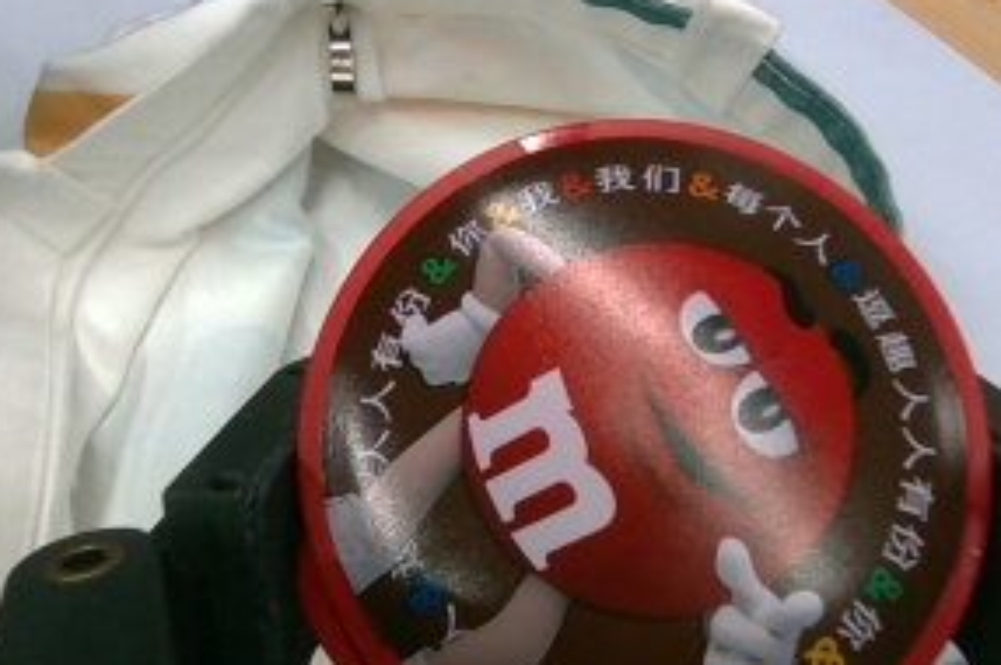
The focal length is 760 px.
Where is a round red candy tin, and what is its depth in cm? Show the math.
Pixel: (649, 442)
Edge pixels: (302, 442), (988, 442)
Apparent size = 988 - 302 = 686 px
Real size ≈ 6.6 cm
Depth = focal length · real size / apparent size = 760 · 6.6 / 686 = 7.3 cm
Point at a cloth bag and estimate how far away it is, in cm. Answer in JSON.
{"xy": [141, 246], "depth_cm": 26.3}
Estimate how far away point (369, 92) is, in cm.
25.6
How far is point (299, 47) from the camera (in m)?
0.245
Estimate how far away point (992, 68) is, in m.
0.383
